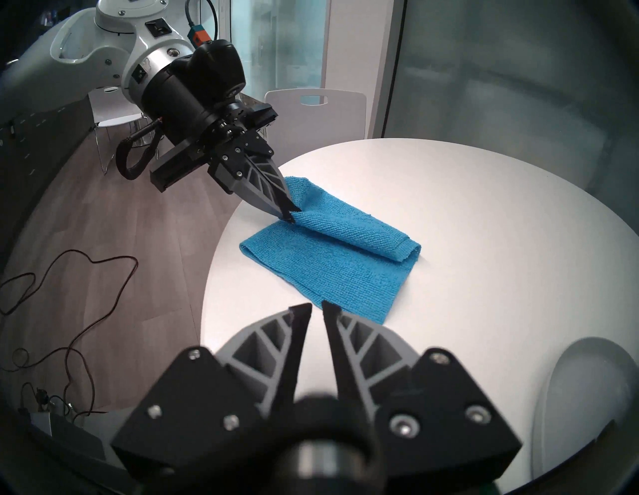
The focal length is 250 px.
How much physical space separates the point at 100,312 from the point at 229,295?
124.0 centimetres

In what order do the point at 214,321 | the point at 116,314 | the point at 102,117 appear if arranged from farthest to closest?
the point at 102,117, the point at 116,314, the point at 214,321

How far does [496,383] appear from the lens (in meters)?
0.147

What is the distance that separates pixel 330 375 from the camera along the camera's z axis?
152 mm

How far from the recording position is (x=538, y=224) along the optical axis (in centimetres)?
32.5

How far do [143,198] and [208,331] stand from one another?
206.2 centimetres

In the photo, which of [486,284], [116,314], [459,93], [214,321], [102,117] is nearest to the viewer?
[214,321]

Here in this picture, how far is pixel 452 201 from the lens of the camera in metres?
0.357

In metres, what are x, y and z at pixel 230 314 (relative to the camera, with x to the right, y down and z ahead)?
(-0.067, 0.056, 0.182)

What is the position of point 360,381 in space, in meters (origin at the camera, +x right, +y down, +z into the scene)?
(0.012, 0.039, 0.065)

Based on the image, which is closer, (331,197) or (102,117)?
(331,197)

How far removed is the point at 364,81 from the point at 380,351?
53.47 inches

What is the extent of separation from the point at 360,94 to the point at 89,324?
5.130 feet

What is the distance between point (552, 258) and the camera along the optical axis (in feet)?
0.857

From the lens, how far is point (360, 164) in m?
0.445

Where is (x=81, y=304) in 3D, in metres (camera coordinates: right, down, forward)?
(-1.145, 0.310, 0.978)

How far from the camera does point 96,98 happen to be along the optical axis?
5.602 feet

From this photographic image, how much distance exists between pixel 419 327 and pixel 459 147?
610 millimetres

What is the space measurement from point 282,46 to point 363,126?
5.247ft

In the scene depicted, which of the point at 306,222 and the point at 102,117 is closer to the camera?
the point at 306,222

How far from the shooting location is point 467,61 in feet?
2.491

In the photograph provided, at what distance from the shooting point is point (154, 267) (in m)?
1.217
